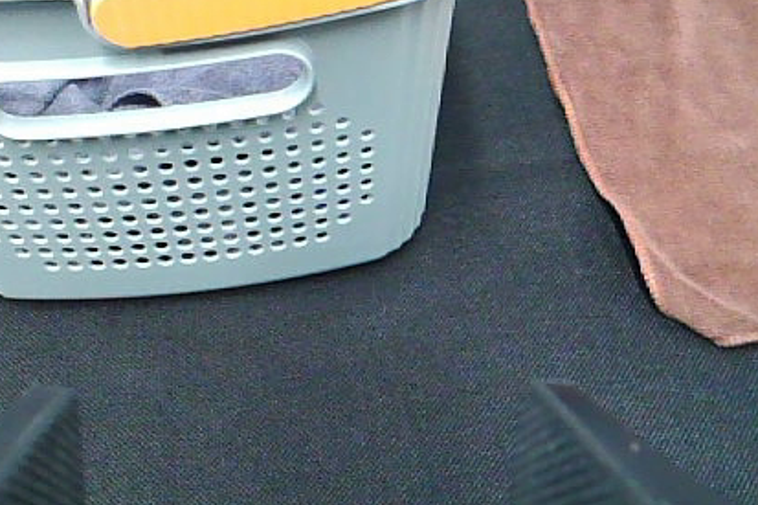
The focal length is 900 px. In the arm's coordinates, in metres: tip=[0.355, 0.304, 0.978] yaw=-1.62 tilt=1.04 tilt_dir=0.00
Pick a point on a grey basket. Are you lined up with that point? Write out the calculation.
Grey basket: at (204, 180)
Where the gripper would land, going straight down: below the picture
Error right in the picture ≈ -0.044 m
Error up in the picture ≈ 0.189 m
Picture right, in the arm's axes = (cos(yaw), sin(yaw)) = (cos(-1.62), sin(-1.62)) = (-0.049, -0.999)
Picture up, in the arm's axes = (-sin(yaw), cos(yaw)) = (0.999, -0.049)
Move = error right × picture right + error up × picture up = -0.044 × (-0.049, -0.999) + 0.189 × (0.999, -0.049) = (0.191, 0.035) m
Goal = tip + move = (0.355, 0.304) + (0.191, 0.035) = (0.546, 0.339) m
Length of the move = √(0.191² + 0.035²) = 0.194 m
Lined up (within 0.02 m)? 0.194 ≥ 0.02, so no
